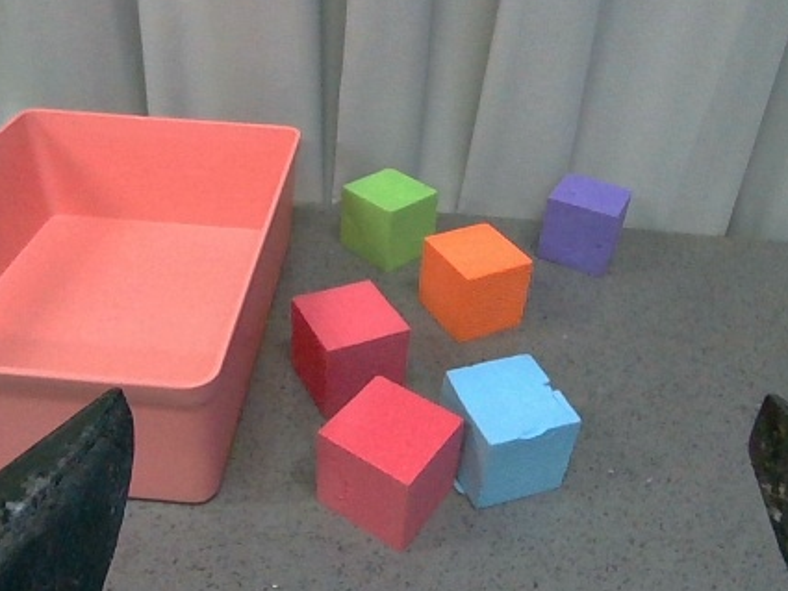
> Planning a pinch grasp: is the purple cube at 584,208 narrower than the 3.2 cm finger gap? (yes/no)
No.
